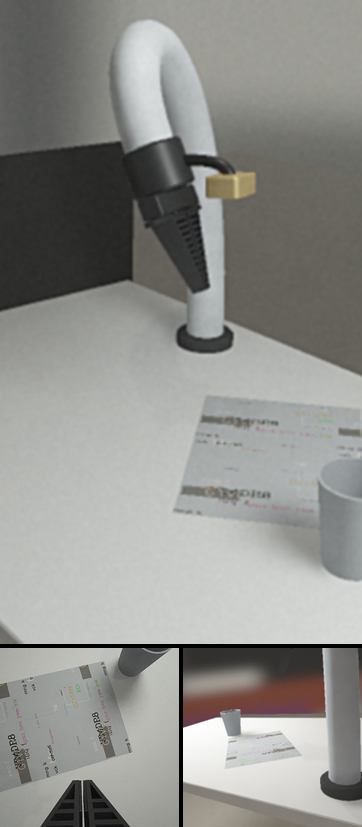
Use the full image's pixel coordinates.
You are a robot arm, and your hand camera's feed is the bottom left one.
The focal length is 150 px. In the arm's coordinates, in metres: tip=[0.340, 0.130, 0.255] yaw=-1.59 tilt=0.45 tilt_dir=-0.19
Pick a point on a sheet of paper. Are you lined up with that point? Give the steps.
Sheet of paper: at (46, 725)
Where the gripper would land: (71, 766)
Offset right in the picture ≈ -0.051 m
Offset up in the picture ≈ 0.084 m
Picture right, in the arm's axes = (cos(yaw), sin(yaw)) = (cos(-1.59), sin(-1.59)) = (-0.019, -1.000)
Picture up, in the arm's axes = (-sin(yaw), cos(yaw)) = (1.000, -0.019)
Move = offset right · picture right + offset up · picture up = -0.051 · (-0.019, -1.000) + 0.084 · (1.000, -0.019) = (0.085, 0.049) m
Goal = tip + move = (0.340, 0.130) + (0.085, 0.049) = (0.425, 0.179) m
Length of the move = √(0.085² + 0.049²) = 0.098 m
Lined up (within 0.02 m)? 0.098 ≥ 0.02, so no
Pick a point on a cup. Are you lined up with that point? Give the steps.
Cup: at (138, 659)
Where the gripper would land: (71, 766)
Offset right in the picture ≈ 0.119 m
Offset up in the picture ≈ 0.188 m
Picture right, in the arm's axes = (cos(yaw), sin(yaw)) = (cos(-1.59), sin(-1.59)) = (-0.019, -1.000)
Picture up, in the arm's axes = (-sin(yaw), cos(yaw)) = (1.000, -0.019)
Move = offset right · picture right + offset up · picture up = 0.119 · (-0.019, -1.000) + 0.188 · (1.000, -0.019) = (0.186, -0.123) m
Goal = tip + move = (0.340, 0.130) + (0.186, -0.123) = (0.526, 0.007) m
Length of the move = √(0.186² + (-0.123)²) = 0.223 m
Lined up (within 0.02 m)? 0.223 ≥ 0.02, so no
